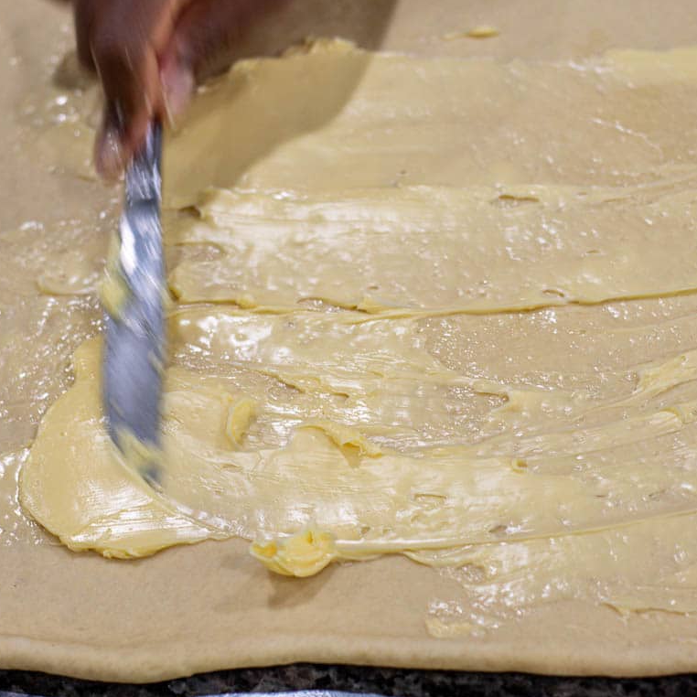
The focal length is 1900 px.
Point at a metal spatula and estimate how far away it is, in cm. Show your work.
Pixel: (137, 317)
Endpoints: (134, 468), (157, 123)
Size in pixels = √((157 - 134)² + (468 - 123)²) = 346 px
Actual size ≈ 11.0 cm
Depth = focal length · actual size / size in pixels = 1900 · 11.0 / 346 = 60.4 cm
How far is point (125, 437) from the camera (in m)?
0.584
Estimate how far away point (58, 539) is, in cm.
57.6
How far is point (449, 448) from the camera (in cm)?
58.1
